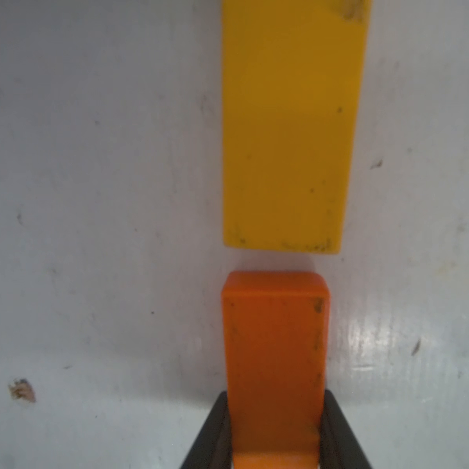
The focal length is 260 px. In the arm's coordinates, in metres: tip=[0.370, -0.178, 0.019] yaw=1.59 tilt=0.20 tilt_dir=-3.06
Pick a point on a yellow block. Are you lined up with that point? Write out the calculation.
Yellow block: at (273, 108)
Spot straight below the gripper: (259, 397)
Offset right in the image ≈ 0.004 m
Offset up in the image ≈ 0.086 m
Image right, in the arm's axes = (cos(yaw), sin(yaw)) = (cos(1.59), sin(1.59)) = (-0.019, 1.000)
Image up, in the arm's axes = (-sin(yaw), cos(yaw)) = (-1.000, -0.019)
Move = offset right × image right + offset up × image up = 0.004 × (-0.019, 1.000) + 0.086 × (-1.000, -0.019) = (-0.086, 0.002) m
Goal = tip + move = (0.370, -0.178) + (-0.086, 0.002) = (0.284, -0.176) m
Length of the move = √((-0.086)² + 0.002²) = 0.086 m
Lined up (within 0.02 m)? 0.086 ≥ 0.02, so no
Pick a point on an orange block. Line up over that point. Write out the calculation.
Orange block: at (278, 393)
Spot straight below the gripper: (259, 397)
Offset right in the image ≈ 0.005 m
Offset up in the image ≈ 0.017 m
Image right, in the arm's axes = (cos(yaw), sin(yaw)) = (cos(1.59), sin(1.59)) = (-0.019, 1.000)
Image up, in the arm's axes = (-sin(yaw), cos(yaw)) = (-1.000, -0.019)
Move = offset right × image right + offset up × image up = 0.005 × (-0.019, 1.000) + 0.017 × (-1.000, -0.019) = (-0.017, 0.005) m
Goal = tip + move = (0.370, -0.178) + (-0.017, 0.005) = (0.353, -0.173) m
Length of the move = √((-0.017)² + 0.005²) = 0.018 m
Lined up before the move (within 0.02 m)? 0.018 < 0.02, so yes
